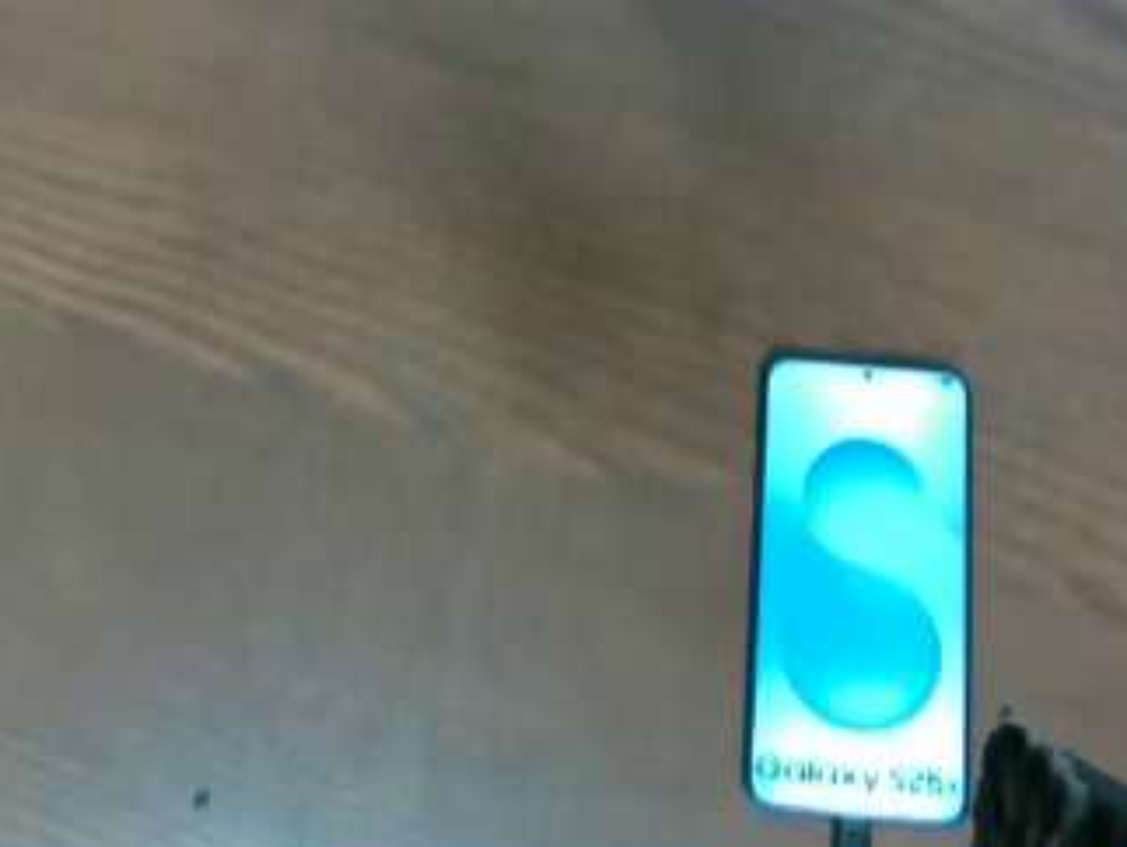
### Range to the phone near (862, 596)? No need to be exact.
~0.39 m.

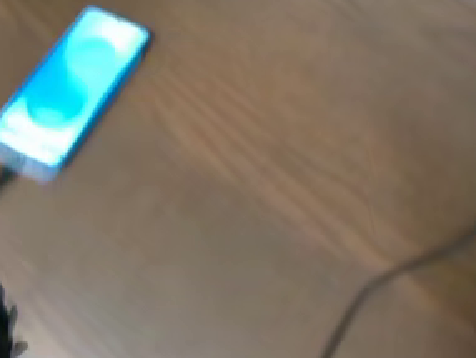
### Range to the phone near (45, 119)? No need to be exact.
~0.47 m.

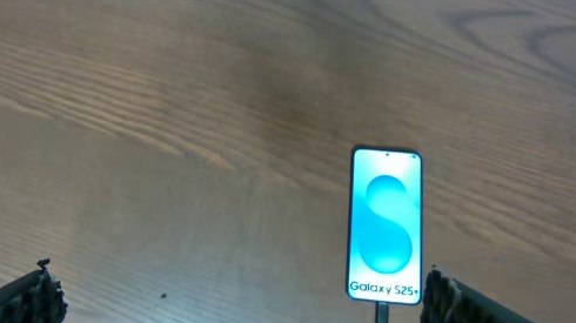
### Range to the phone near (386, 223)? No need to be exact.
~0.40 m.

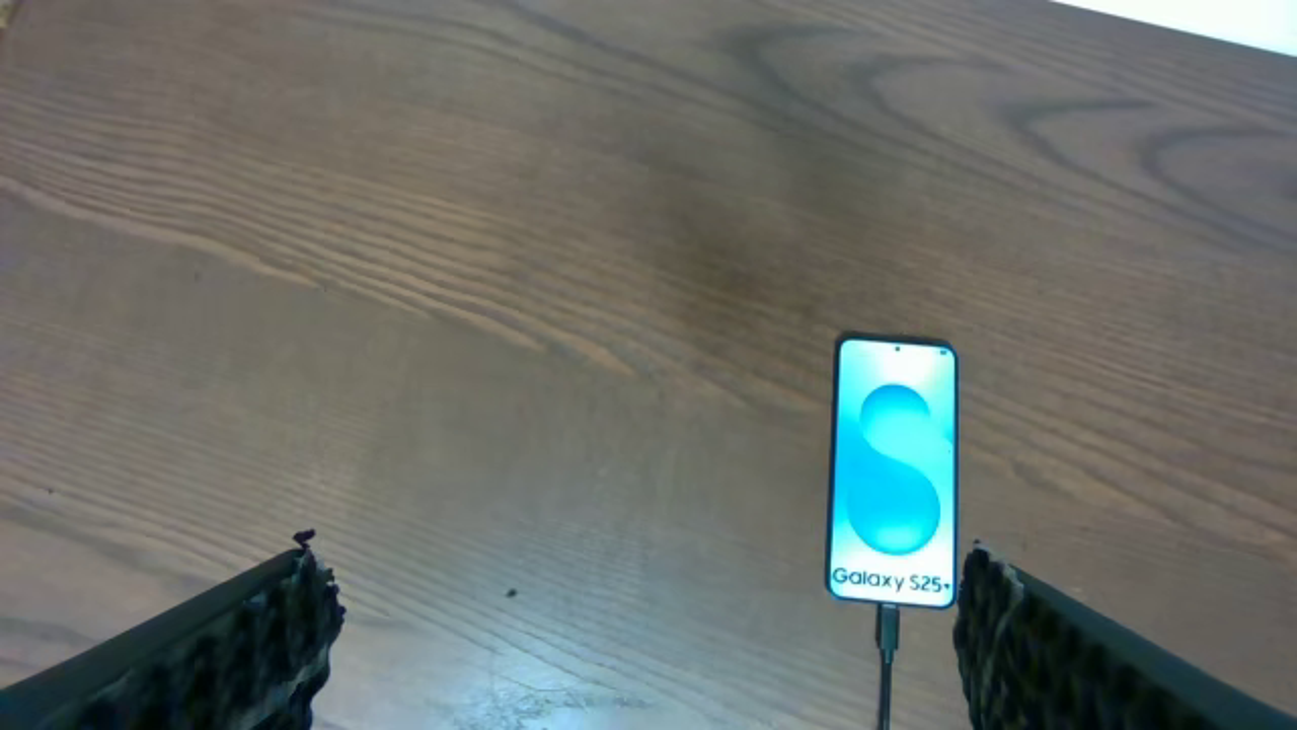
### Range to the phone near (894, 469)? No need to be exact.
~0.40 m.

